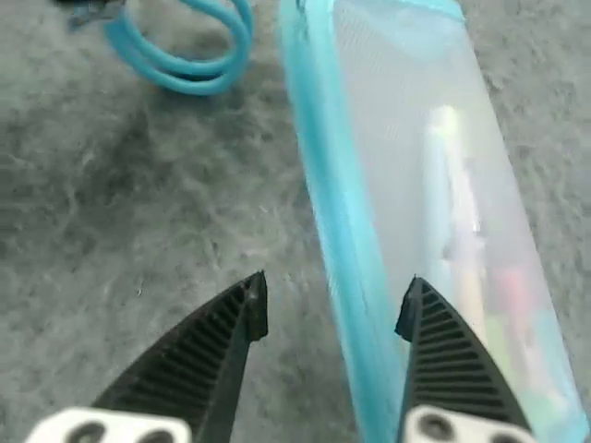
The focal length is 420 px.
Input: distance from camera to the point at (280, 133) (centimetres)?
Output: From the lens, the point at (280, 133) is about 19.9 centimetres away.
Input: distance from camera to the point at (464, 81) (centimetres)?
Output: From the lens, the point at (464, 81) is about 23.1 centimetres away.
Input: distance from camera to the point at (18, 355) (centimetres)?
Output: From the lens, the point at (18, 355) is about 15.5 centimetres away.
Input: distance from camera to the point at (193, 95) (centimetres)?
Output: From the lens, the point at (193, 95) is about 18.9 centimetres away.
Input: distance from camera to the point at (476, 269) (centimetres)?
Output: From the lens, the point at (476, 269) is about 20.7 centimetres away.
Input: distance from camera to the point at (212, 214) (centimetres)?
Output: From the lens, the point at (212, 214) is about 18.3 centimetres away.
